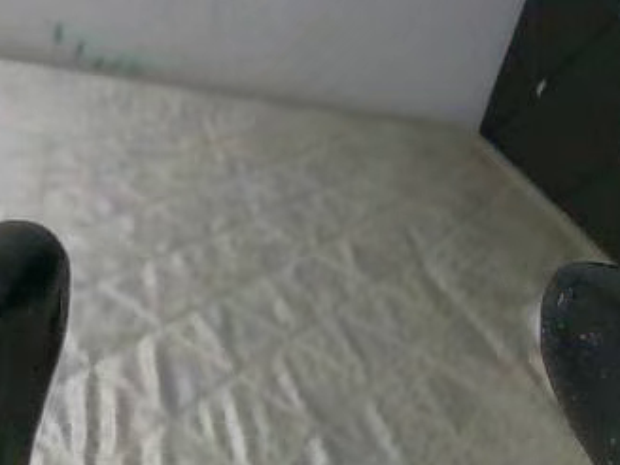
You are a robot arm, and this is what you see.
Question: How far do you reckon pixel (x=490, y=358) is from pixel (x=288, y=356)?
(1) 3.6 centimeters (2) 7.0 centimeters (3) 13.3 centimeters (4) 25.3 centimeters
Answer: 4

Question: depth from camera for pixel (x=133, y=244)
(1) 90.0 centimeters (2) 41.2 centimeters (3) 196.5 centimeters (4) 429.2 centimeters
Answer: 1

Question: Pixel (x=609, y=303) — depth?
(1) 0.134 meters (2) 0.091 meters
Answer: 2

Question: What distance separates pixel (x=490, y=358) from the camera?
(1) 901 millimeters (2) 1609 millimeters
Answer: 1

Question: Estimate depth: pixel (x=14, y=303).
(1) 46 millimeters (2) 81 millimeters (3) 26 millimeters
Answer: 2

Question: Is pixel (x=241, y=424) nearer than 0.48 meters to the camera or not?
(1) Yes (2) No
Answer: 2

